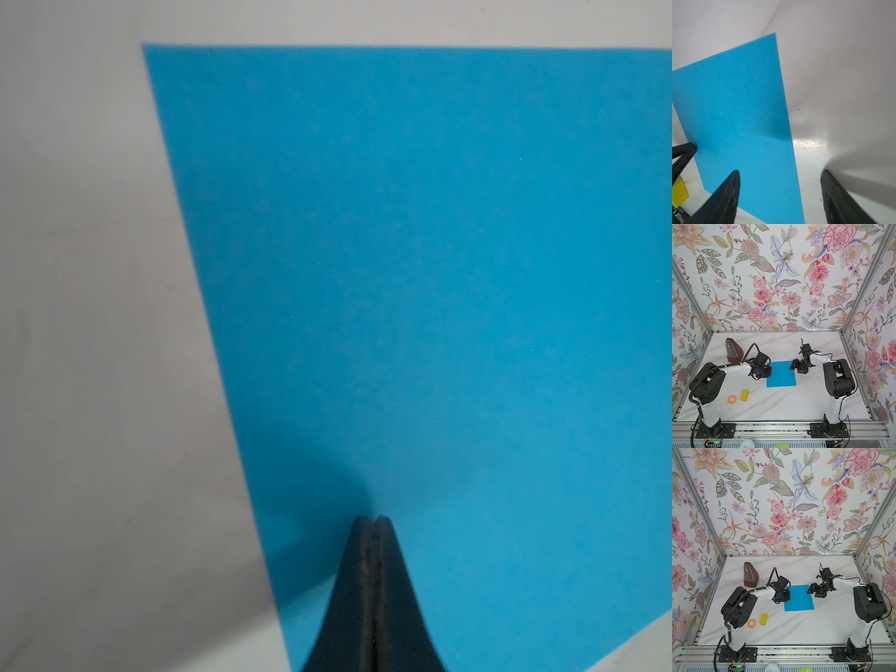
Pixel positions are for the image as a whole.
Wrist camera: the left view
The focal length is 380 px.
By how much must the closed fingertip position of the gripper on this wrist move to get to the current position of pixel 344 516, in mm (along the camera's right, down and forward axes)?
(-6, -6, 2)

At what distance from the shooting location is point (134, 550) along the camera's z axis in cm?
8.4

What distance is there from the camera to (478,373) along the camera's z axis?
10.0 centimetres

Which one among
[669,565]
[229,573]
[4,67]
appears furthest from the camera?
[669,565]

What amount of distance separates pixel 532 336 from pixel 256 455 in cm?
8.0

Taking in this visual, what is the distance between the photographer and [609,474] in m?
0.122

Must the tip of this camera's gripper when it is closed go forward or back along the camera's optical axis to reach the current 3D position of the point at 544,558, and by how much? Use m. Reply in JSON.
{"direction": "forward", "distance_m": 0.025}

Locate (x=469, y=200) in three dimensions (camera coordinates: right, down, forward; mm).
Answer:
(34, -32, 91)

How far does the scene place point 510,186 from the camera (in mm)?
94

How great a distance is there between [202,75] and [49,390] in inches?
2.44

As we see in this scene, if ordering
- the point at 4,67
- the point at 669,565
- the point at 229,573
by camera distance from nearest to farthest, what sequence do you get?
1. the point at 4,67
2. the point at 229,573
3. the point at 669,565

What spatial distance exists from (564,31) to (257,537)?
142 millimetres

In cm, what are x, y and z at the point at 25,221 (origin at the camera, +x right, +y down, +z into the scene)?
(-5.3, -1.9, 7.0)

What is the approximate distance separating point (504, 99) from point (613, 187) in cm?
4.4

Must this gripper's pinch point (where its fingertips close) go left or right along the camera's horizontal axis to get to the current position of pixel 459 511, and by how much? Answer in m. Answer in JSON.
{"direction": "right", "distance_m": 0.027}

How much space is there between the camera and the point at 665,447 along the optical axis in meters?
0.129

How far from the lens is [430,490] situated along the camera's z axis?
10.3 cm

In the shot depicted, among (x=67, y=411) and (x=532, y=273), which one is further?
(x=532, y=273)

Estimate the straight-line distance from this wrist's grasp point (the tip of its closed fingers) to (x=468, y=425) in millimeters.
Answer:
39

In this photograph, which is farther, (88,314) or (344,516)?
(344,516)

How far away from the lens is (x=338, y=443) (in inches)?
3.66

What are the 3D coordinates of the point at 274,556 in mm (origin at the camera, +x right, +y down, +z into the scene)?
(-14, 49, 93)

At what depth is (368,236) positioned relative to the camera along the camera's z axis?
0.283 ft

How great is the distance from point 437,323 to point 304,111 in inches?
2.15

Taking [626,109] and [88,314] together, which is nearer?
[88,314]

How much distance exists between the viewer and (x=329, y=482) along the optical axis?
9.4cm
